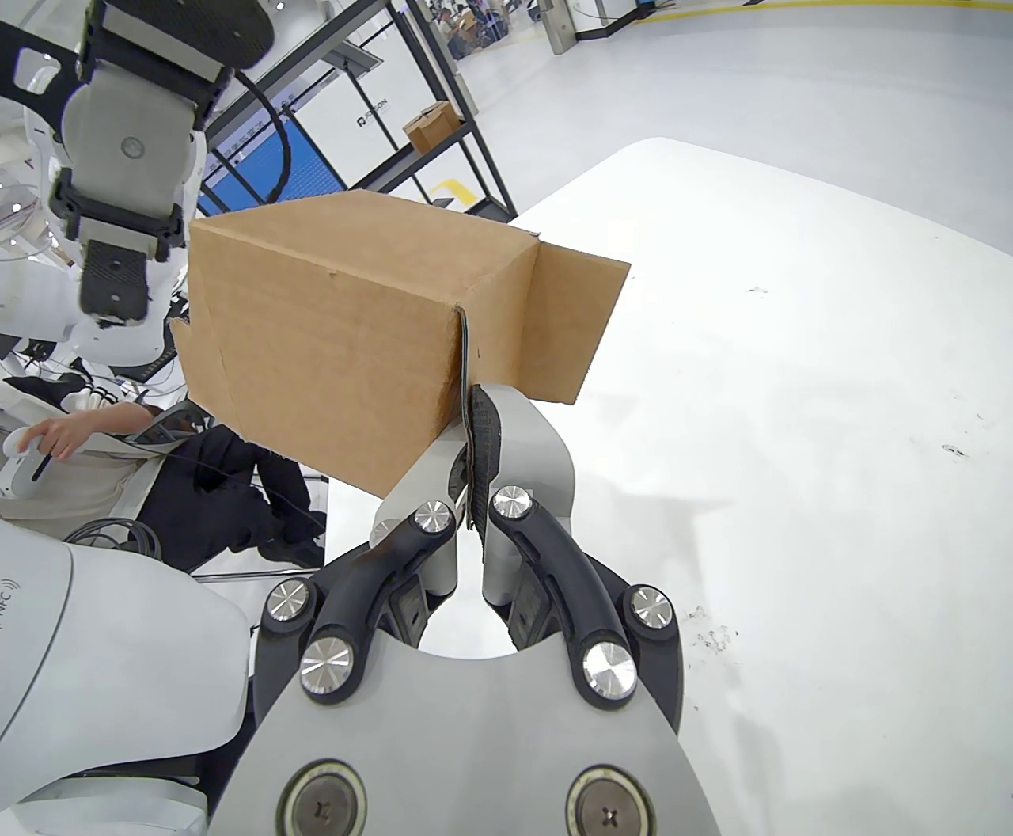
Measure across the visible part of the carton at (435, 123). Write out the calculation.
Actual size ≈ 16.3 cm
Endpoints: (410, 142), (453, 110)
Size in the image = √((453 - 410)² + (142 - 110)²) = 54 px
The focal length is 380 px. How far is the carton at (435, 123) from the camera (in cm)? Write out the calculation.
Distance from the camera = focal length · actual size / size in the image = 380 · 16.3 / 54 = 114.7 cm
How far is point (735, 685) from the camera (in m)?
0.177
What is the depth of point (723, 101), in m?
1.821
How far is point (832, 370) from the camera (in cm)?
23.9
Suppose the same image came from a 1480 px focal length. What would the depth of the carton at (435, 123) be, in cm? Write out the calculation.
Distance from the camera = focal length · actual size / size in the image = 1480 · 16.3 / 54 = 446.7 cm
